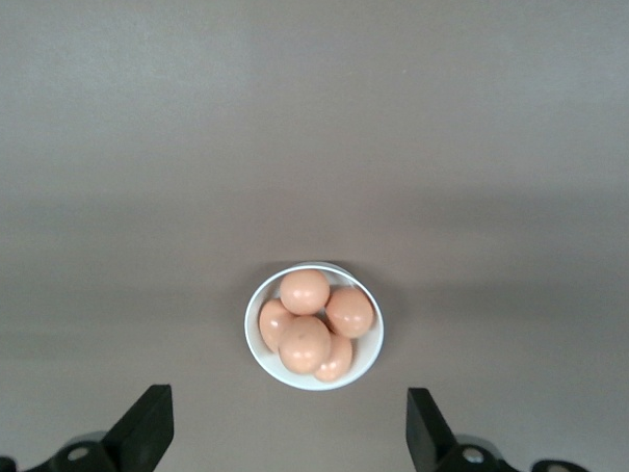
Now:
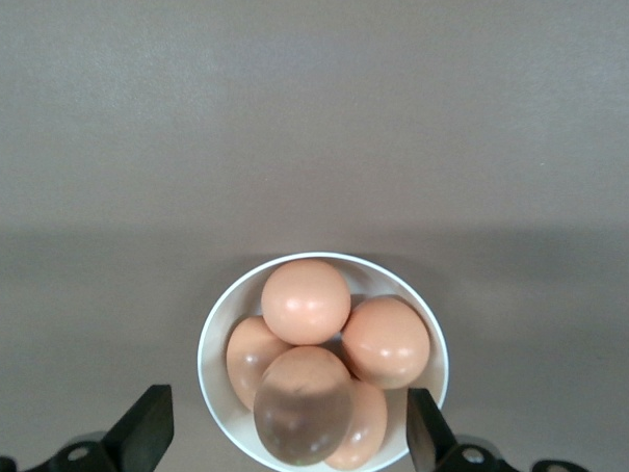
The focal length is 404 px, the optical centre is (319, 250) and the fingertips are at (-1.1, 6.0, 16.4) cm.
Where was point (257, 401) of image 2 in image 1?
[278, 347]
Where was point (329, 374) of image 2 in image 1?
[317, 331]
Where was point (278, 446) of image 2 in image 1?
[291, 365]
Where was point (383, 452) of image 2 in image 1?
[349, 372]
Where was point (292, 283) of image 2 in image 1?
[296, 282]
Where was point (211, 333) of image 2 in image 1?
[251, 309]
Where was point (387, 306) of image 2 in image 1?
[350, 292]
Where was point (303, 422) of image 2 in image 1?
[302, 357]
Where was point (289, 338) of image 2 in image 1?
[295, 311]
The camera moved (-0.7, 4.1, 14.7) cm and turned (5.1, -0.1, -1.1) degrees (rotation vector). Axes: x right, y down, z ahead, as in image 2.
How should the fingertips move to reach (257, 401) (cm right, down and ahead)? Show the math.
Same point in image 1: (278, 347)
Lens distortion: small, but there's too little parallax to triangulate reliably
Depth by eye ≈ 16.9 cm
Right of the camera = (x − centre x) × depth / focal length = (257 − 319) × 16.9 / 404 = -2.6 cm
Down from the camera = (y − centre y) × depth / focal length = (401 − 250) × 16.9 / 404 = 6.3 cm
Offset = (right, down, depth) − fingertips = (-2.6, 6.3, 16.9) − (-1.1, 6.0, 16.4) = (-1.5, 0.3, 0.5) cm
Between the fingers? yes
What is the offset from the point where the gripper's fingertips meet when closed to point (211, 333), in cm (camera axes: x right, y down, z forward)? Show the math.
Same point in image 1: (251, 309)
Lens distortion: small
Without the rotation = (251, 309) rotated by (-5.1, 0.1, 1.1) degrees = (249, 345)
Parallax in x = 249 − 211 = 38 px
Pixels from centre = 249 − 319 = -70 px
Depth = (focal length × move right − pixels from centre × move ahead) / parallax = (404 × (-0.7) − (-70) × 14.7) / 38 = (-282.8 − (-1029)) / 38 = 746.2 / 38 = 19.6 cm
Right of the camera = (x − centre x) × depth / focal length = (211 − 319) × 19.6 / 404 = -5.2 cm
Down from the camera = (y − centre y) × depth / focal length = (333 − 250) × 19.6 / 404 = 4.0 cm
Offset = (right, down, depth) − fingertips = (-5.2, 4.0, 19.6) − (-1.1, 6.0, 16.4) = (-4.1, -2.0, 3.2) cm
Between the fingers? no
